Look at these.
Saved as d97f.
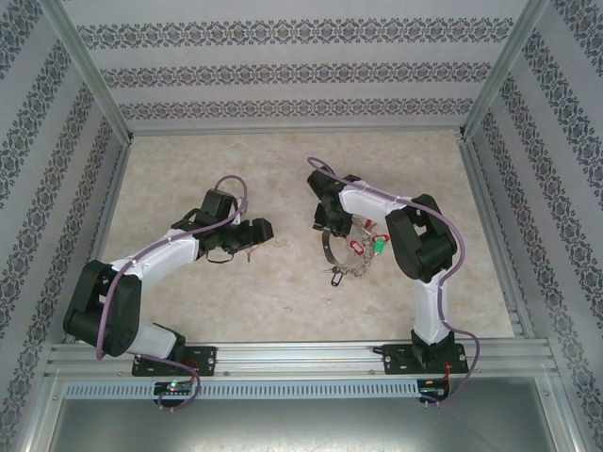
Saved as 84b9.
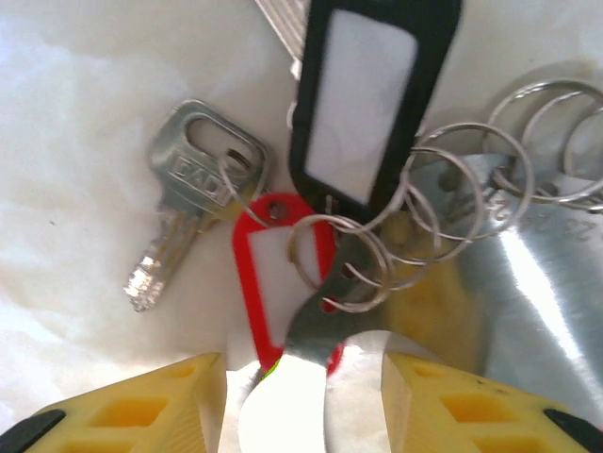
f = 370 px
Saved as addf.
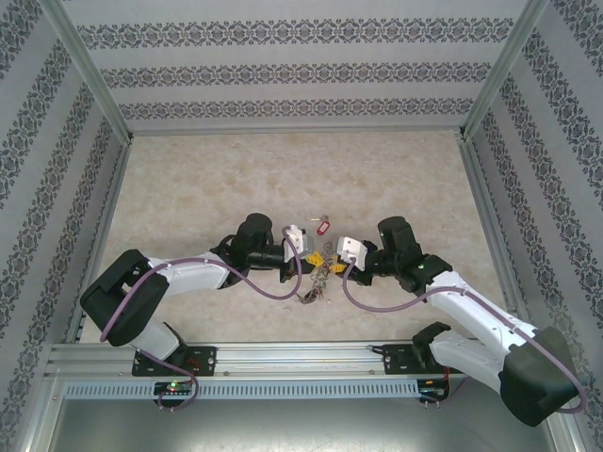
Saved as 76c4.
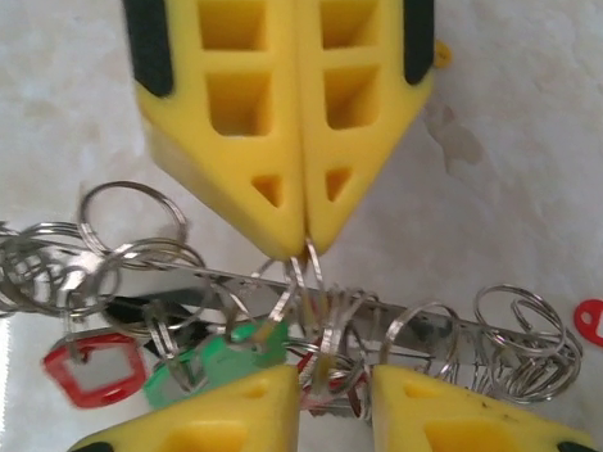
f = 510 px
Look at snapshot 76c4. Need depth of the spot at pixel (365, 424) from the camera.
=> 20.7 centimetres
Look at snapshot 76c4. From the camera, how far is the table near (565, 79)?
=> 30.6 centimetres
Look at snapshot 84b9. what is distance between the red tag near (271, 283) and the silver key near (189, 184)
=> 2.8 centimetres
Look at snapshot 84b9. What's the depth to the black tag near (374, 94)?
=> 5.7 centimetres
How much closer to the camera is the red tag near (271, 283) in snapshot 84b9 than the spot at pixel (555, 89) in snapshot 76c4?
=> 21.7 centimetres
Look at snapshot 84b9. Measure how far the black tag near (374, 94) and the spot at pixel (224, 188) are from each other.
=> 3.9 centimetres
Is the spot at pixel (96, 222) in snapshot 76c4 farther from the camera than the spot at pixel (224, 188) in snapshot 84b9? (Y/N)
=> Y
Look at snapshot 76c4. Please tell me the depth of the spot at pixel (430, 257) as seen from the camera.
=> 24.2 centimetres
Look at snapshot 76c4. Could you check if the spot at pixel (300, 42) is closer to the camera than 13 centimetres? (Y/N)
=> Y
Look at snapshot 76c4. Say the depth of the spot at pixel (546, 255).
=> 25.0 centimetres
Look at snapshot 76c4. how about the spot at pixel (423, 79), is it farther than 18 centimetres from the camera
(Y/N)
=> N
